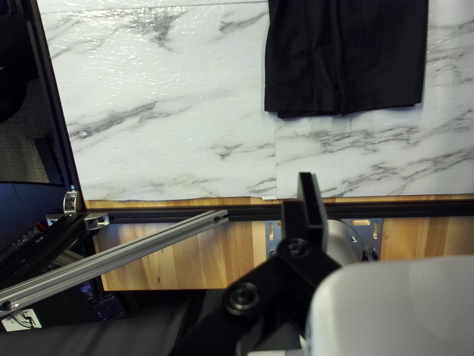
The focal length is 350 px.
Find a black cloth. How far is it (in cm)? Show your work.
Position in the image: (344, 57)
Opposite edges: (265, 59), (424, 59)
Size in pixels = 424 - 265 = 159 px
True size ≈ 21.0 cm
Depth = focal length × true size / size in pixels = 350 × 21.0 / 159 = 46.2 cm
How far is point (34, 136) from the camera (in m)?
1.45
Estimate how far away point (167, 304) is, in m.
1.05
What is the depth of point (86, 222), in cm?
53.0
